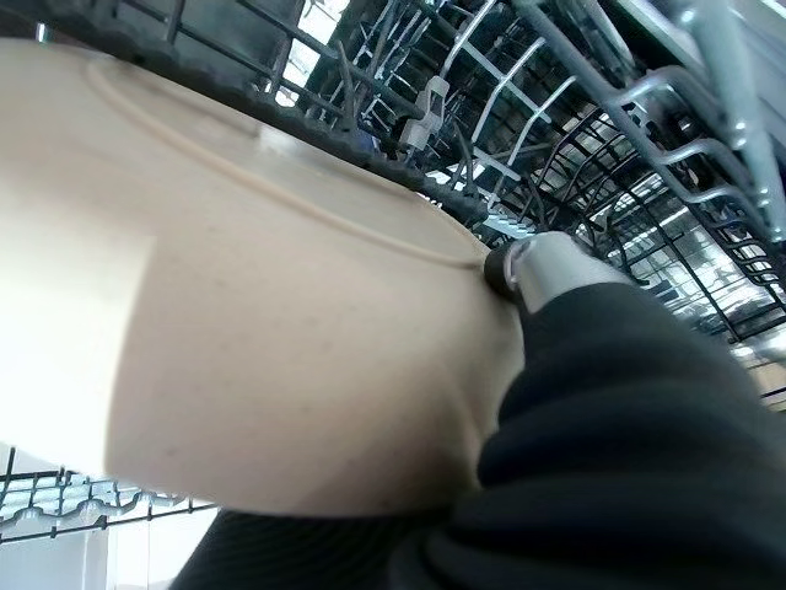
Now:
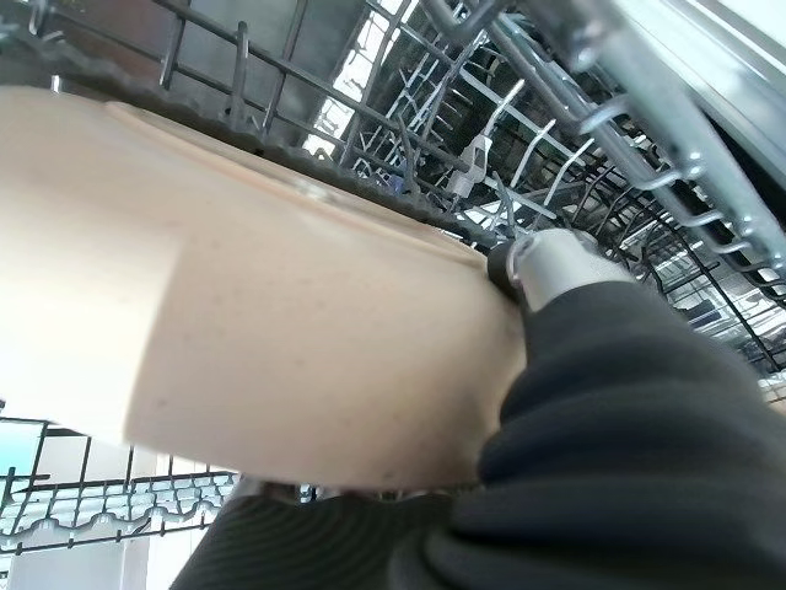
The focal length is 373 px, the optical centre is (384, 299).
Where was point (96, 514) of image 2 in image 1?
[22, 509]
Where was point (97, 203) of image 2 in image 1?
out of view
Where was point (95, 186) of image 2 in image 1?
out of view
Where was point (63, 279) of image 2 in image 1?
out of view
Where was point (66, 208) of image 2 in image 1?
out of view
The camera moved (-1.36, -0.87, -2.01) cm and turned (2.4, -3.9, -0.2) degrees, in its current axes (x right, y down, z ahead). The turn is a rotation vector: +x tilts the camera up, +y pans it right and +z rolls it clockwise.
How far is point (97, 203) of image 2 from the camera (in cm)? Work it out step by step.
In image 1: out of view, so can't triangulate
Depth: about 6.1 cm
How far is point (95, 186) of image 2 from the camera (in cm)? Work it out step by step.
In image 1: out of view, so can't triangulate
Depth: about 6.2 cm
